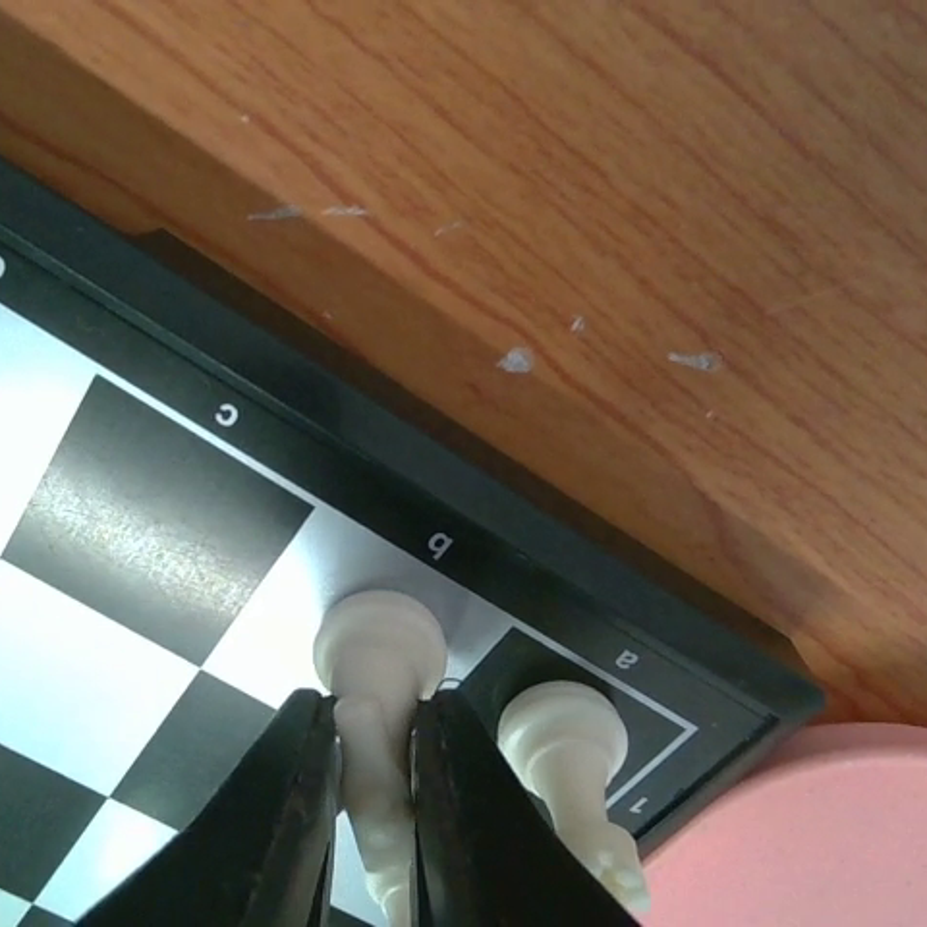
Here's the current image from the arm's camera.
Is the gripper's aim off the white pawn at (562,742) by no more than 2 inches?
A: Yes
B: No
A
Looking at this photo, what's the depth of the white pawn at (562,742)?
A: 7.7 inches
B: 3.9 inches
B
